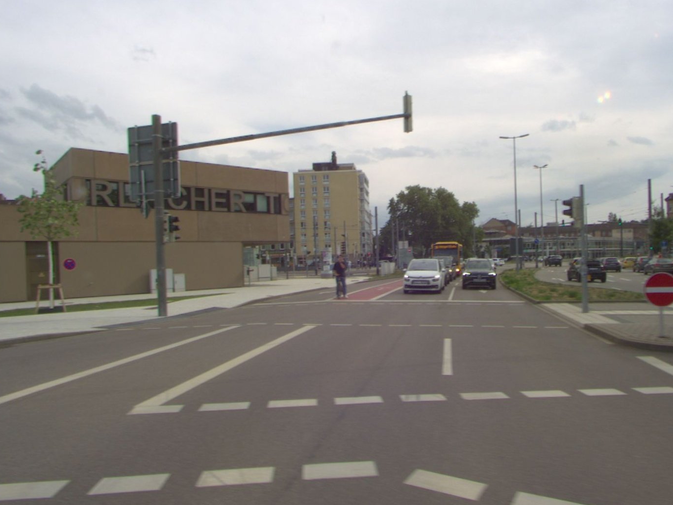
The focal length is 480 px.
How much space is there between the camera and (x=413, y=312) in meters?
14.0

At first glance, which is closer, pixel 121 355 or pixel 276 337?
pixel 121 355

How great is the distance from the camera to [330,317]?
13.0 metres

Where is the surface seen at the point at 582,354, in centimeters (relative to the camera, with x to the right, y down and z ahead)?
(399, 159, 747)

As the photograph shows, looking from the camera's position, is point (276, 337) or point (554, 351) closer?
point (554, 351)

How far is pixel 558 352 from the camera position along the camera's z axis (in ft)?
25.0

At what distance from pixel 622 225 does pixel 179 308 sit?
58864 millimetres

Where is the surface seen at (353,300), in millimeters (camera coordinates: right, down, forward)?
(692, 1824, 18835)

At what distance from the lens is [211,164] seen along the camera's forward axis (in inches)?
1209

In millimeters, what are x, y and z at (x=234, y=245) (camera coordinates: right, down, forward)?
(-6458, -376, 31437)

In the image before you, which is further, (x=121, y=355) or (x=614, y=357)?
(x=121, y=355)

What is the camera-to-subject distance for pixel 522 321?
1166cm

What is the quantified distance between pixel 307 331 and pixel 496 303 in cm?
918

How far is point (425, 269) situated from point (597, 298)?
7864mm

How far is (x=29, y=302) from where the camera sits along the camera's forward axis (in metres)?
23.6

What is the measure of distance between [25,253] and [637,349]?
26.6 metres

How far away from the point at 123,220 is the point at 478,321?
2225 centimetres

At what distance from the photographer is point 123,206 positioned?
91.0 feet

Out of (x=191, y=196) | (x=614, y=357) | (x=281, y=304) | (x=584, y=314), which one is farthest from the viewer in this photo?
(x=191, y=196)

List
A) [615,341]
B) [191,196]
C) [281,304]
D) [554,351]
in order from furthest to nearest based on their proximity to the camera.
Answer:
[191,196], [281,304], [615,341], [554,351]

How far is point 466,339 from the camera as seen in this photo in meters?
9.16

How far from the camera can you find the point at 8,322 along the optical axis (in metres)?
14.7

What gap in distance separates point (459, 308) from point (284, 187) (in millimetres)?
20828
